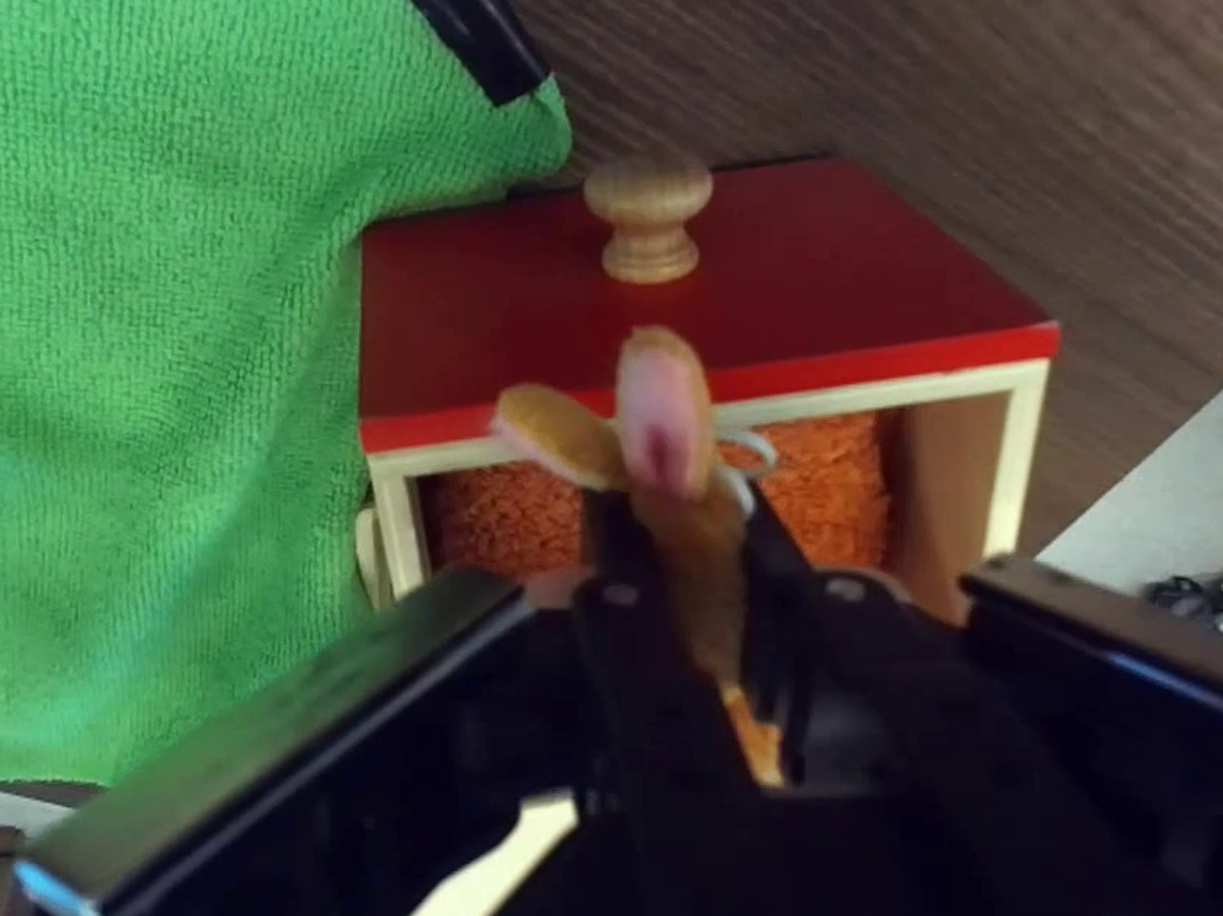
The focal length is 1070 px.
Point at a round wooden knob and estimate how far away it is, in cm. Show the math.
Pixel: (650, 191)
Edge pixels: (647, 159), (647, 282)
Span in the image = 282 - 159 = 123 px
Physical span ≈ 2.2 cm
Depth = focal length × physical span / span in the image = 1070 × 2.2 / 123 = 19.1 cm
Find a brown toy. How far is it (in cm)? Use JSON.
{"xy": [643, 457], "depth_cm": 15.0}
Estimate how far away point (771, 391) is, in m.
0.170
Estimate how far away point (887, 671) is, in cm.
11.0
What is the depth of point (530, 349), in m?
0.183
